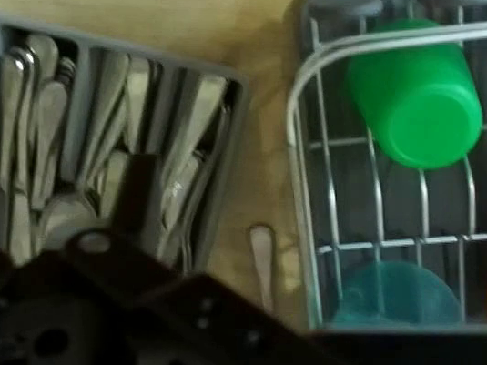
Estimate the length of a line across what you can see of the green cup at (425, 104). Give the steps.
Physical span: about 6.4 cm
Edges: (364, 120), (475, 92)
Apparent span = sqrt((475 - 364)^2 + (120 - 92)^2) = 114 px
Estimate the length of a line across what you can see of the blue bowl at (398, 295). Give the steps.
Physical span: about 7.7 cm
Edges: (343, 295), (451, 292)
Apparent span = sqrt((451 - 343)^2 + (295 - 292)^2) = 108 px
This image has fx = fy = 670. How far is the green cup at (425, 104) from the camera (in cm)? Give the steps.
Depth = focal length * physical span / apparent span = 670 * 6.4 / 114 = 37.6 cm
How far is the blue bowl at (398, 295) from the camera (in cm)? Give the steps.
Depth = focal length * physical span / apparent span = 670 * 7.7 / 108 = 47.8 cm
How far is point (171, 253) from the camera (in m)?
0.551
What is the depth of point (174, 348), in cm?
8.8
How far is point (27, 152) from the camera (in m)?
0.517
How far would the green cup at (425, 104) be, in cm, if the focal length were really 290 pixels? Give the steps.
Depth = focal length * physical span / apparent span = 290 * 6.4 / 114 = 16.3 cm
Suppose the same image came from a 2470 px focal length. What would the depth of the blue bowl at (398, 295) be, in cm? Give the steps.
Depth = focal length * physical span / apparent span = 2470 * 7.7 / 108 = 176.1 cm
